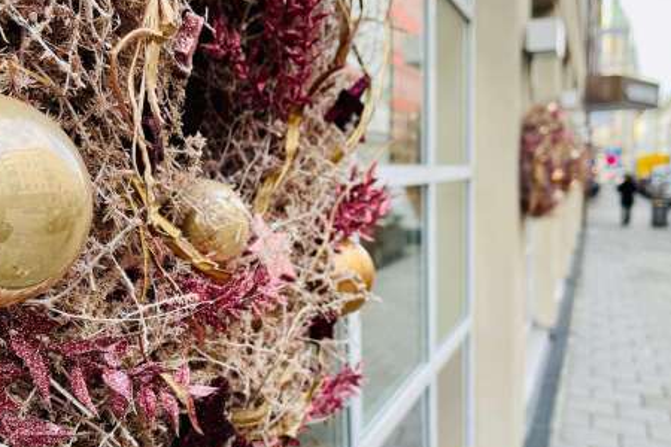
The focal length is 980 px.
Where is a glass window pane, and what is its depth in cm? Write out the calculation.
Pixel: (395, 303)
Opposite edges: (366, 425), (407, 189)
Size in pixels = √((407 − 366)² + (425 − 189)²) = 240 px
Physical size ≈ 51.2 cm
Distance = focal length × physical size / size in pixels = 980 × 51.2 / 240 = 209.1 cm
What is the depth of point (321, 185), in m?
1.300
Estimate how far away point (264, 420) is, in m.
1.207
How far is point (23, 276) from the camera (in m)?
0.957
